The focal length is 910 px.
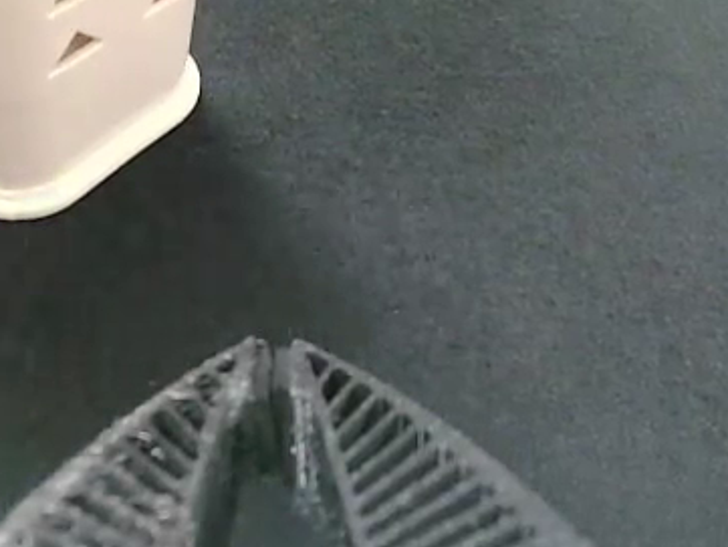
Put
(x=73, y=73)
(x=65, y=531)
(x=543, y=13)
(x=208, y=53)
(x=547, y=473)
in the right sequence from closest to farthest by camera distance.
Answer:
(x=65, y=531) < (x=73, y=73) < (x=547, y=473) < (x=208, y=53) < (x=543, y=13)

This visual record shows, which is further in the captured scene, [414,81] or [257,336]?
[414,81]

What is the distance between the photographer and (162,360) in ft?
0.610

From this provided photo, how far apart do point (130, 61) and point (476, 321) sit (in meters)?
0.095

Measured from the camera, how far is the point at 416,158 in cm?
22.7

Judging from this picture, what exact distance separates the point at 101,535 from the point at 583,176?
172mm

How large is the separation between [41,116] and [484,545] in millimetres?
120

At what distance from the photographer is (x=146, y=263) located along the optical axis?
0.639 feet

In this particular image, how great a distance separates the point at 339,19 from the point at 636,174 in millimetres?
89

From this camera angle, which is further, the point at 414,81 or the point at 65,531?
the point at 414,81

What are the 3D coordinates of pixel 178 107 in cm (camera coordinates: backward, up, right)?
(-21.0, 3.8, -4.3)

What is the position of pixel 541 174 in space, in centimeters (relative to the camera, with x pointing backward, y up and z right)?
(-23.4, 2.5, 4.5)

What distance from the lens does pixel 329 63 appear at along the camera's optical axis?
0.767 feet

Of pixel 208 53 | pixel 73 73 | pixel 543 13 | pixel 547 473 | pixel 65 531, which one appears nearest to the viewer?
pixel 65 531

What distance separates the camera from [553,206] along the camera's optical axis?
0.231 meters

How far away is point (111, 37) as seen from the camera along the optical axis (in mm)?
176

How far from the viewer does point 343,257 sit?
0.209 m

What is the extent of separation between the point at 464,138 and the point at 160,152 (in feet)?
0.254

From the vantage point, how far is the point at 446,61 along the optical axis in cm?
24.5

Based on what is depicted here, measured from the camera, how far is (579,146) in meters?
0.242

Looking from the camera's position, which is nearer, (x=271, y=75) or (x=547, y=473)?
(x=547, y=473)

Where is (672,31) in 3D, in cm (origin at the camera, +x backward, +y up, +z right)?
(-27.3, 7.2, 9.2)

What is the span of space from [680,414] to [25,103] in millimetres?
155
